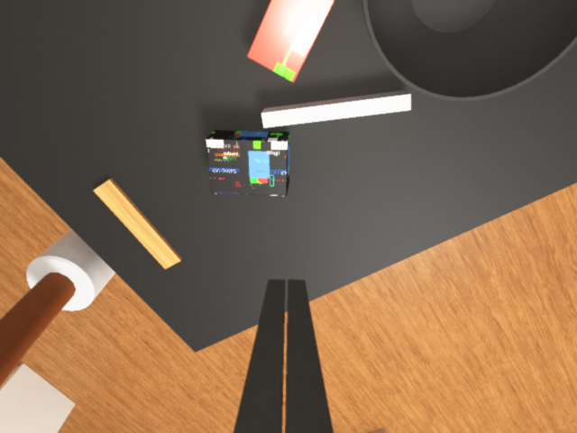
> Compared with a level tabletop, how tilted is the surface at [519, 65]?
70 deg.
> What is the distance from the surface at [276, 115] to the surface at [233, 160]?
2.4 inches.
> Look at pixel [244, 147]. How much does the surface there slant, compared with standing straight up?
90 deg.
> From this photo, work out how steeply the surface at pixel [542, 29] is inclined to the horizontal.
58 deg.
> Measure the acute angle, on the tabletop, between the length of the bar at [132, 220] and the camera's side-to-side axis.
58 deg.
